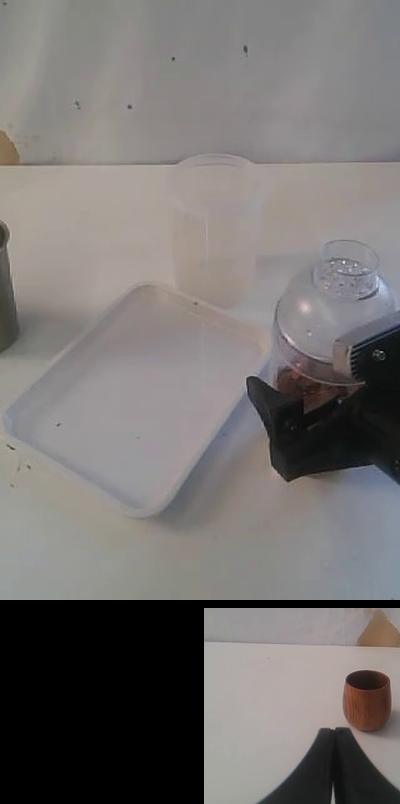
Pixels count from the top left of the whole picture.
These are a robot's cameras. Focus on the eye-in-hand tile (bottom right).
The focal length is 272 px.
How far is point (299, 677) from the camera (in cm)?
57.7
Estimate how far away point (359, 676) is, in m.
0.448
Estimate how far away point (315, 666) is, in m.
0.621
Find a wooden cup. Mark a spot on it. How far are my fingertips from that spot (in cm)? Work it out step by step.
Where the fingertips would meet: pixel (333, 743), depth ≈ 12.0 cm
Wooden cup: pixel (368, 701), depth ≈ 39.5 cm
Forward = object depth - fingertip depth = 39.5 - 12.0 = 27.5 cm
Right of the fingertips ≈ 5.4 cm
Down from the fingertips ≈ 1.3 cm
Total distance = sqrt(forward^2 + right^2 + down^2) = sqrt(27.5^2 + 5.4^2 + 1.3^2) = 28.1 cm
